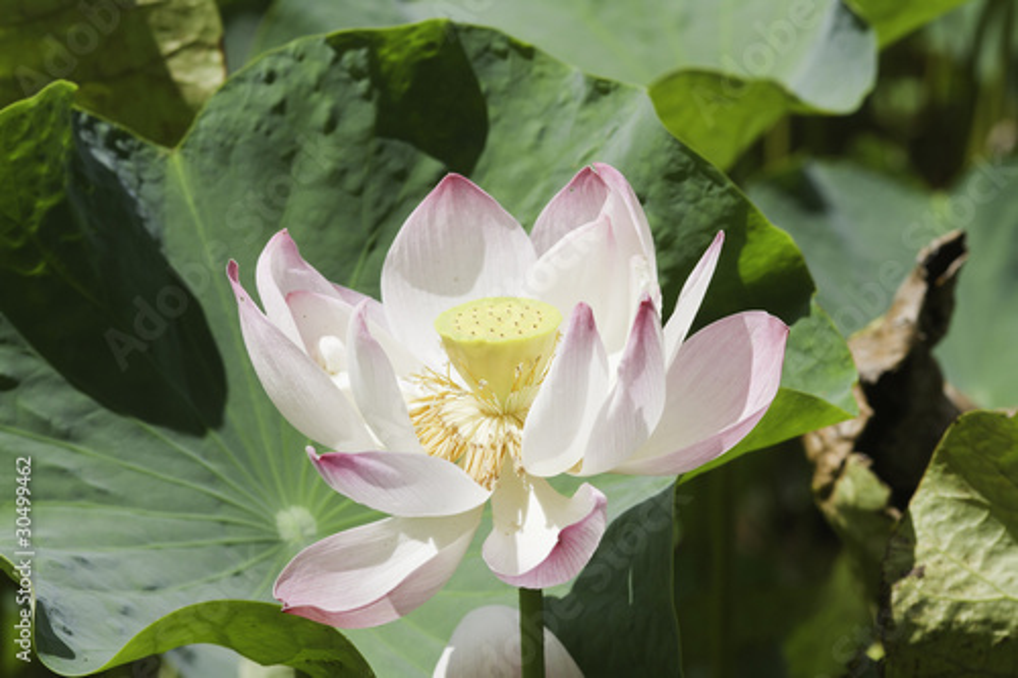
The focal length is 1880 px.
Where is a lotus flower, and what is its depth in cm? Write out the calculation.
Location: (493, 389)
Edges: (310, 455), (762, 312)
Span in the image = sqrt((762 - 310)^2 + (455 - 312)^2) = 474 px
Actual span ≈ 14.4 cm
Depth = focal length * actual span / span in the image = 1880 * 14.4 / 474 = 57.1 cm
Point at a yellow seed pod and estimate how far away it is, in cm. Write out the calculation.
Location: (499, 343)
Edges: (444, 347), (556, 336)
Span in the image = sqrt((556 - 444)^2 + (347 - 336)^2) = 113 px
Actual span ≈ 3.5 cm
Depth = focal length * actual span / span in the image = 1880 * 3.5 / 113 = 58.2 cm
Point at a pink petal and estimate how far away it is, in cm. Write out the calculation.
Location: (375, 569)
Edges: (284, 601), (479, 522)
Span in the image = sqrt((479 - 284)^2 + (601 - 522)^2) = 210 px
Actual span ≈ 6.2 cm
Depth = focal length * actual span / span in the image = 1880 * 6.2 / 210 = 55.5 cm
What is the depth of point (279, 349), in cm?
55.3
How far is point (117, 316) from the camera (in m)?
0.709
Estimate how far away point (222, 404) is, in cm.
71.3
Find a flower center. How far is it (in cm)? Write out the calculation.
Location: (489, 379)
Edges: (453, 461), (520, 300)
Span in the image = sqrt((520 - 453)^2 + (461 - 300)^2) = 174 px
Actual span ≈ 5.5 cm
Depth = focal length * actual span / span in the image = 1880 * 5.5 / 174 = 59.4 cm
